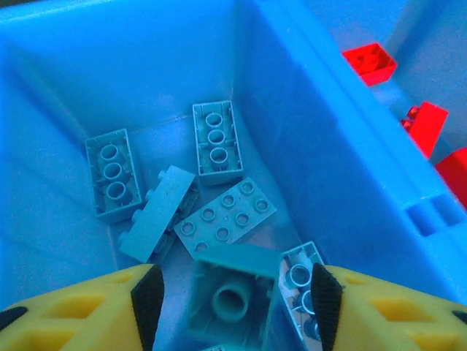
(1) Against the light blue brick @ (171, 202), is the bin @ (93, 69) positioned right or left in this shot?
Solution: Left
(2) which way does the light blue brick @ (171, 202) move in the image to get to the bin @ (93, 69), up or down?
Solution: Up
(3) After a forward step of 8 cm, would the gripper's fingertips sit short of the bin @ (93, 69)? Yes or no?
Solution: Yes
